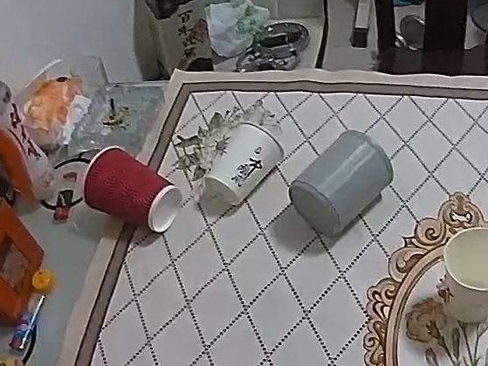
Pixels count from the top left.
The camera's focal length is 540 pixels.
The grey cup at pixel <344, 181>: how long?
Approximately 12.0 cm.
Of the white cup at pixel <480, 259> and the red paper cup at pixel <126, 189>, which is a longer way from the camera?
The red paper cup.
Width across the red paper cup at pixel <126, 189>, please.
Approximately 7.4 cm.
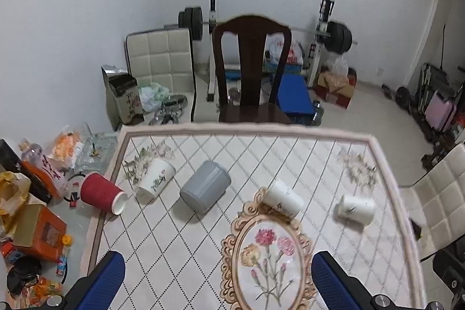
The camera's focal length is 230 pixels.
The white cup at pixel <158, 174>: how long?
Approximately 9.6 cm.
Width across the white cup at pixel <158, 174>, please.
Approximately 5.7 cm.
